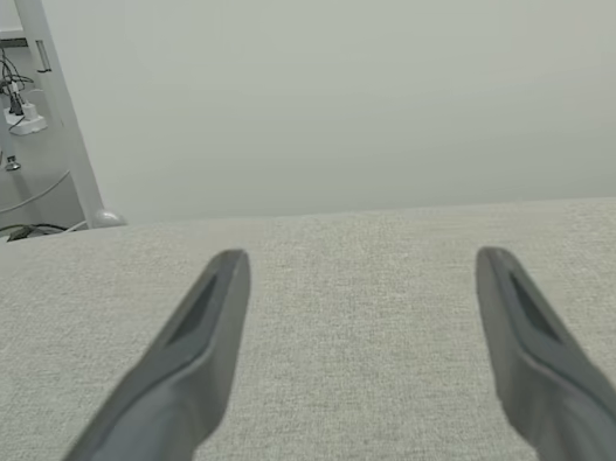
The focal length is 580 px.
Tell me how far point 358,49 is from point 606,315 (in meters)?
0.40

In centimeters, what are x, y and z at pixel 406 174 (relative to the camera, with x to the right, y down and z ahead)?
(11.7, -6.7, 66.8)

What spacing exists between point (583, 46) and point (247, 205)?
0.42m

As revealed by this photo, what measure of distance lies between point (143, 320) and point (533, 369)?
0.942 feet

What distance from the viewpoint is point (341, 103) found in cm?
62.9

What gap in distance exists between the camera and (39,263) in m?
0.42

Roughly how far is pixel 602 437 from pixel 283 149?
61.4 cm

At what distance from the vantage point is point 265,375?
0.28m

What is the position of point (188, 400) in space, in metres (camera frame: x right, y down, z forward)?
(-0.016, 0.023, 0.076)

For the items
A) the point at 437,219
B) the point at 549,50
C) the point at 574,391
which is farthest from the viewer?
the point at 549,50

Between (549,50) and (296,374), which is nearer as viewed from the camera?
(296,374)

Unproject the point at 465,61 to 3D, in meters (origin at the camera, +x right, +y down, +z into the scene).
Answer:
(0.167, -0.180, 0.591)

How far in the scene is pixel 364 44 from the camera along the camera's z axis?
1.946ft

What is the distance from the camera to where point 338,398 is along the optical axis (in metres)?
0.27

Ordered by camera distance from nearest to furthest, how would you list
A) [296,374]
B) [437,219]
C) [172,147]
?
[296,374] → [437,219] → [172,147]

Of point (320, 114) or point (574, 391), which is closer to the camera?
point (574, 391)

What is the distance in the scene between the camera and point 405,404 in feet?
0.84

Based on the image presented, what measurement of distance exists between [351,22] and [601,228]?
33.5 cm

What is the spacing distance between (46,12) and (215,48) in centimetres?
18.2

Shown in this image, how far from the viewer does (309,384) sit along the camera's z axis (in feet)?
0.90

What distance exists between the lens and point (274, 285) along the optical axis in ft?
1.15

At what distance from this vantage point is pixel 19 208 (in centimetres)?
138.4
